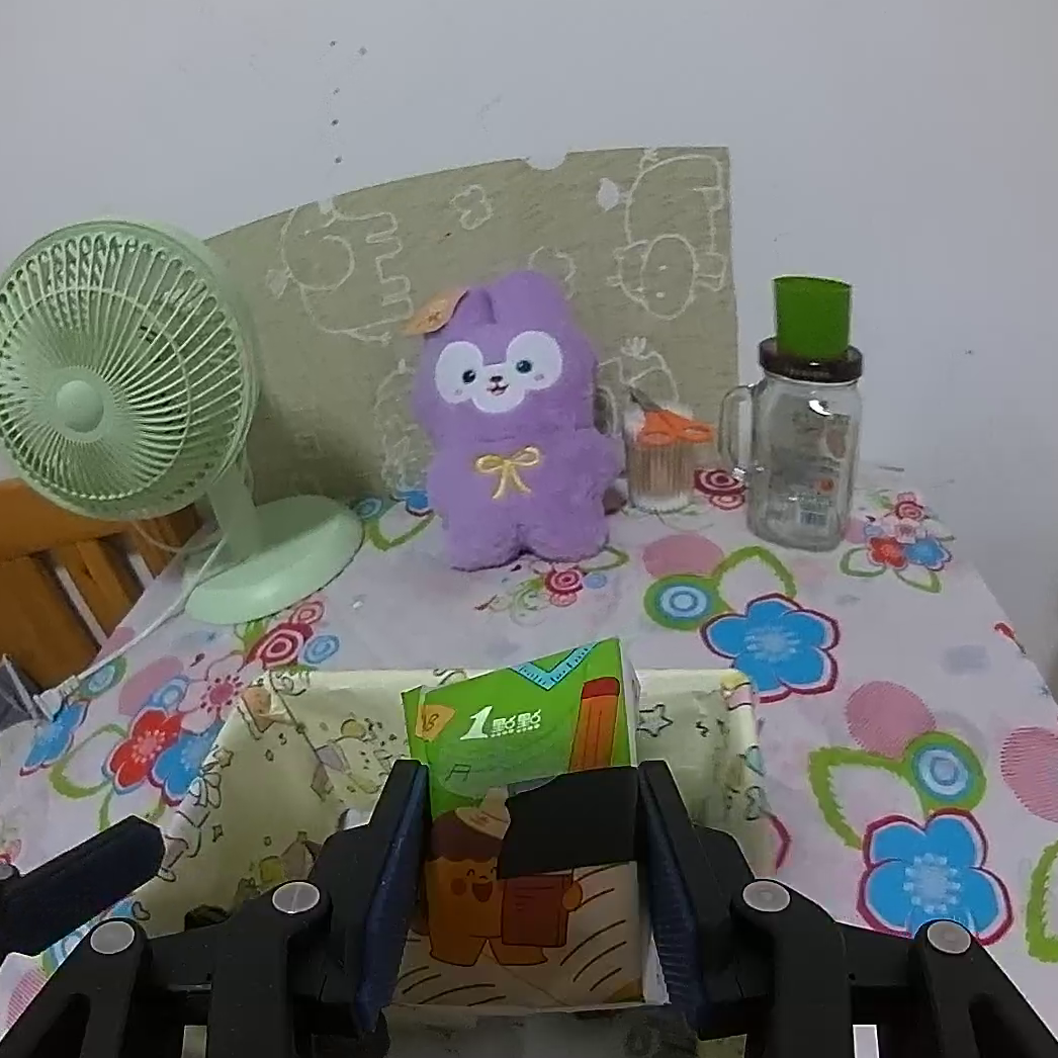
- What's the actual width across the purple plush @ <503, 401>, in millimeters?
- 116 millimeters
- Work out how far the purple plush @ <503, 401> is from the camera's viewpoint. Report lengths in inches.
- 15.9 inches
